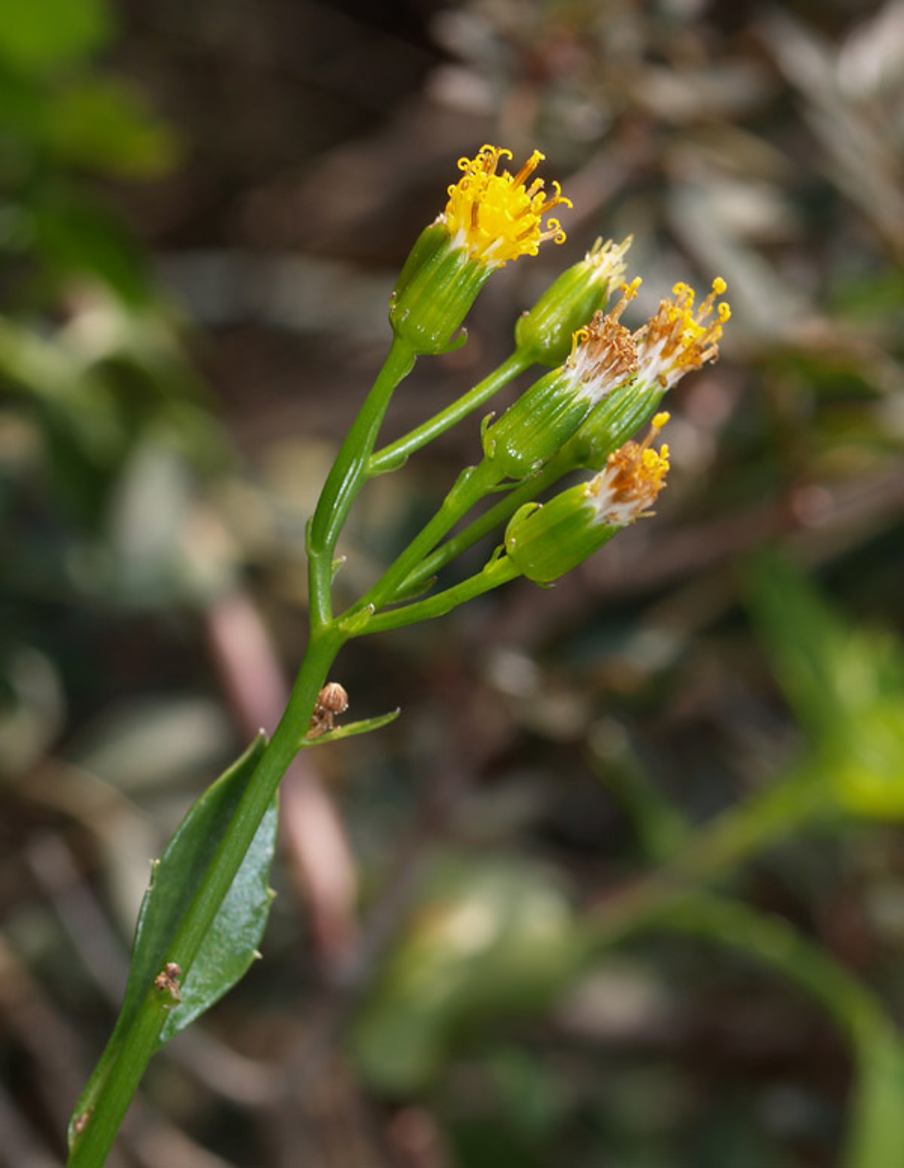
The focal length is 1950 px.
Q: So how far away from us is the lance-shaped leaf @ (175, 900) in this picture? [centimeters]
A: 10.7 centimeters
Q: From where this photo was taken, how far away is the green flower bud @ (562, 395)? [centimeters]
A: 10.9 centimeters
